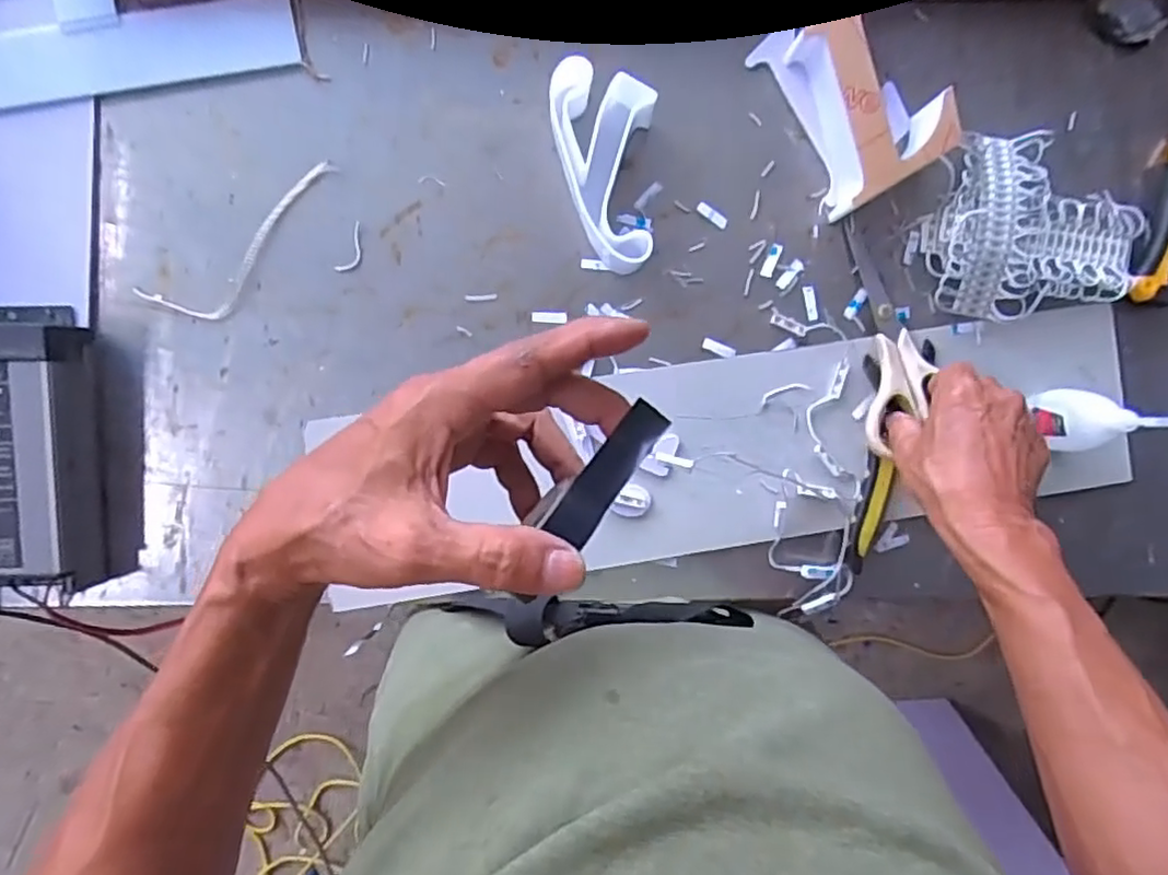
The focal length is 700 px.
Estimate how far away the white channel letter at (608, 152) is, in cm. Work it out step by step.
Edges: (620, 72), (614, 273)
Real span: about 14.0 cm
Span in pixels = sqrt((620 - 614)^2 + (273 - 72)^2) = 201 px
Distance from the camera = focal length * real span / span in pixels = 700 * 14.0 / 201 = 48.8 cm
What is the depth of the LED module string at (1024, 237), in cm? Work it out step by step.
Edges: (906, 228), (1148, 228)
Real span: about 17.7 cm
Span in pixels = 1148 - 906 = 242 px
Distance from the camera = focal length * real span / span in pixels = 700 * 17.7 / 242 = 51.2 cm
